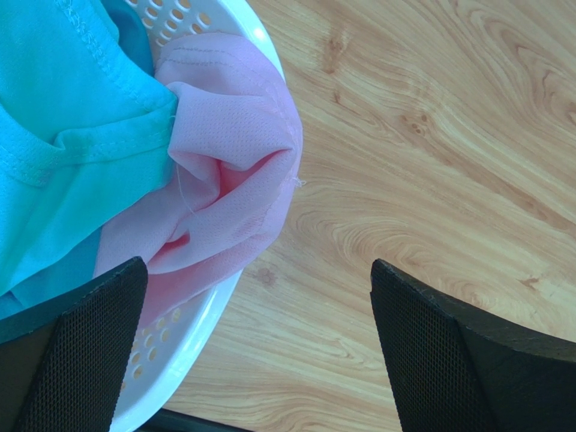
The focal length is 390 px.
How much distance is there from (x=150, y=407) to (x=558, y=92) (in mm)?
411

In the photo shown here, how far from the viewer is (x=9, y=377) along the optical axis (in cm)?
6.4

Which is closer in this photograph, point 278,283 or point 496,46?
point 278,283

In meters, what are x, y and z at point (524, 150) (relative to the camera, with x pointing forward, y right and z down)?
(0.358, 0.208, -0.058)

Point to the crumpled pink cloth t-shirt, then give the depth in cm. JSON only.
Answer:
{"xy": [231, 180], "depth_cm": 17.1}

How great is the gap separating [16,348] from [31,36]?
10.4cm

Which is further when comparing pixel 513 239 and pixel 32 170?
pixel 513 239

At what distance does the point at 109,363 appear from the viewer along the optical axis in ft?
0.36

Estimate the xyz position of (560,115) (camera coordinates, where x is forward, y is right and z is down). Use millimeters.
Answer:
(368, 246, -91)

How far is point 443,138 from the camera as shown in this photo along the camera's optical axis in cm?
32.7

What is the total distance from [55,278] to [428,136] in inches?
11.07

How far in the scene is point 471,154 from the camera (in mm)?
338

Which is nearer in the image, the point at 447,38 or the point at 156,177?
the point at 156,177

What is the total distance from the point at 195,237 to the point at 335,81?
181 mm

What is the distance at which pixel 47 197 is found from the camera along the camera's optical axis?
0.15 meters

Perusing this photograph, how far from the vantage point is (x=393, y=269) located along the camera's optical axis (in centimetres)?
13.3

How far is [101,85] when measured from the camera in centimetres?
15.4

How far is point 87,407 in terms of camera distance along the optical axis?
0.310 ft
